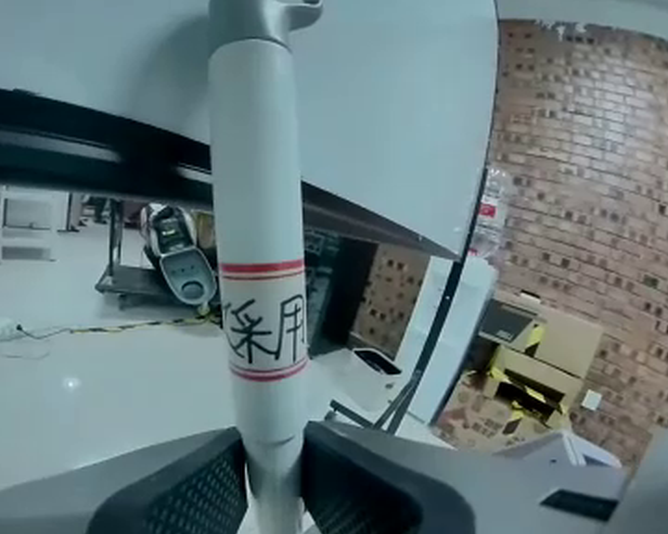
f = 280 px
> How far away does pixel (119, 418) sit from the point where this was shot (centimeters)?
74.9
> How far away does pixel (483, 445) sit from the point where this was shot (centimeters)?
113.8
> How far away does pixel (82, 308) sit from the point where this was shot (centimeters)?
131.8
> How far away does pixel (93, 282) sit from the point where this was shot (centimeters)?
170.8
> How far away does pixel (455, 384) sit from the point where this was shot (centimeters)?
131.1
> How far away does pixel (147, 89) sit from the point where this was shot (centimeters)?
5.9
